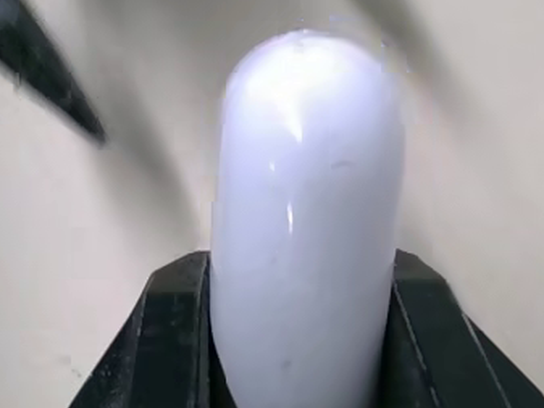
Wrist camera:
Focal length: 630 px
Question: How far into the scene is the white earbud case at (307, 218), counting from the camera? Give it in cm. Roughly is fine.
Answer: about 7 cm

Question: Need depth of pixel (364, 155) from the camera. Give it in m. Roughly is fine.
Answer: about 0.07 m

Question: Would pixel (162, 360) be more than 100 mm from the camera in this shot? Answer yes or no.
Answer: no

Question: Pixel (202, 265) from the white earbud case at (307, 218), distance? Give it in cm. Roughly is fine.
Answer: about 2 cm

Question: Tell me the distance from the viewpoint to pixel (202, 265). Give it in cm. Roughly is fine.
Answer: about 8 cm

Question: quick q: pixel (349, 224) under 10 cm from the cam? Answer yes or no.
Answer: yes

